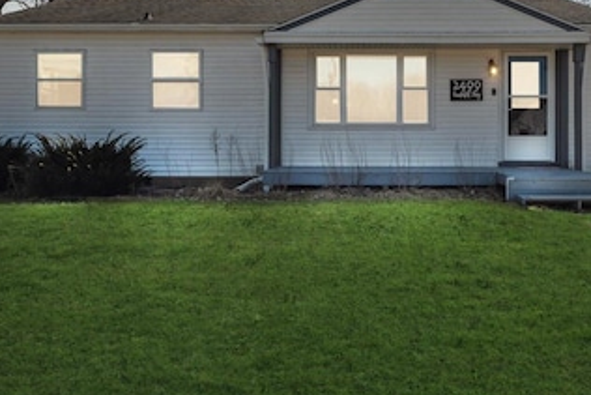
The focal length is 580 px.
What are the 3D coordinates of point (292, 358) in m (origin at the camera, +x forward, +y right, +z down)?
(4.34, 0.00, 1.12)

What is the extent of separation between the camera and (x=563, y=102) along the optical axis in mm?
11466

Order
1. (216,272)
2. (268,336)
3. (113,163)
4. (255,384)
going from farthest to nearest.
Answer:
(113,163)
(216,272)
(268,336)
(255,384)

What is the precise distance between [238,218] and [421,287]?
146 inches

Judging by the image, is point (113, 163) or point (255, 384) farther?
point (113, 163)

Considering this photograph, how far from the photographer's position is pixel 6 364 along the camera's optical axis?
14.4 ft

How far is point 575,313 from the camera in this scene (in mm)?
4930

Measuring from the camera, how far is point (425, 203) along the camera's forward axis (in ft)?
31.0

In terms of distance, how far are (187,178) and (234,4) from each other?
451cm

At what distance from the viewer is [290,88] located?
12.2 m

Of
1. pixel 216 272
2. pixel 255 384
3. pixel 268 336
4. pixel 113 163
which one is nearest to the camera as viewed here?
pixel 255 384

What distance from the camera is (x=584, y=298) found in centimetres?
525

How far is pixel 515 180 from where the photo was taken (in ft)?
32.9

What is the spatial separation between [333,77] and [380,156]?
192 cm

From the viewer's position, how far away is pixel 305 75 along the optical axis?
12.1 m

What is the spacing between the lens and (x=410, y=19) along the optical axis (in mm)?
11148

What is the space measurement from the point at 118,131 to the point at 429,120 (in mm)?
6627

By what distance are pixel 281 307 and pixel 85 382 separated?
5.66 ft

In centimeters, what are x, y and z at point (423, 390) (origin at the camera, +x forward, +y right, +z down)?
(382, 83, 122)

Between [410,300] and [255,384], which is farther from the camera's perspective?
[410,300]

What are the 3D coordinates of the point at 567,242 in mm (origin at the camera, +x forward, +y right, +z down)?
(7087, 3414, 559)

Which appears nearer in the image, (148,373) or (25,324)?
(148,373)

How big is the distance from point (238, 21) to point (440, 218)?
22.1ft
